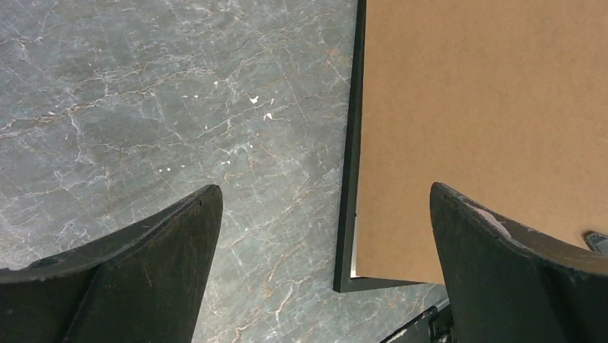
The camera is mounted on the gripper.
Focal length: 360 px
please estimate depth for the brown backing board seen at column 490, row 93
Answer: ~452 mm
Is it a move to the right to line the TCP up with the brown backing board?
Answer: yes
